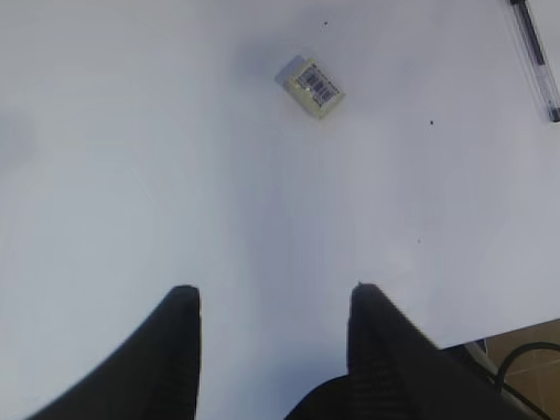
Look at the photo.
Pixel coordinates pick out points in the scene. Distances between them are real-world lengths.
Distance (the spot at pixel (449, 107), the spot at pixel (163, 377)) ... 12.3in
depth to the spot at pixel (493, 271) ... 14.4in
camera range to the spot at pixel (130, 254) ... 12.7in
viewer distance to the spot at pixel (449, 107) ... 14.0in
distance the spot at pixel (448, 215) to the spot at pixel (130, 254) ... 8.0in
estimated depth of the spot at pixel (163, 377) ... 3.4in
